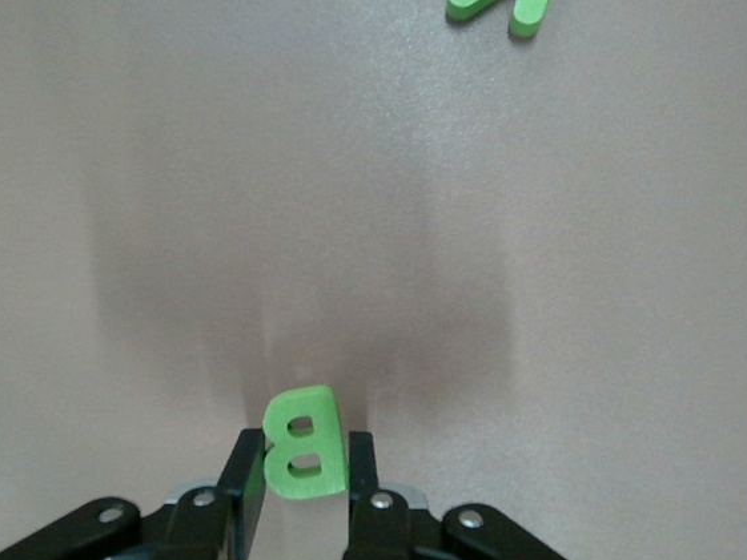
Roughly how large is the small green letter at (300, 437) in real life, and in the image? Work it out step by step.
Physical size: about 3.3 cm
Edges: (292, 389), (310, 497)
Size in the image = sqrt((310 - 292)^2 + (497 - 389)^2) = 109 px
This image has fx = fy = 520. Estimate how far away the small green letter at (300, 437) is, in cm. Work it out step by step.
Depth = focal length * physical size / size in the image = 520 * 3.3 / 109 = 15.7 cm
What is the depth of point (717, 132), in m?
0.154
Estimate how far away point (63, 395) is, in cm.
18.1
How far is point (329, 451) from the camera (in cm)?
15.4
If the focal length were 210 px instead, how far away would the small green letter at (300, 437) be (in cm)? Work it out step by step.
Depth = focal length * physical size / size in the image = 210 * 3.3 / 109 = 6.4 cm
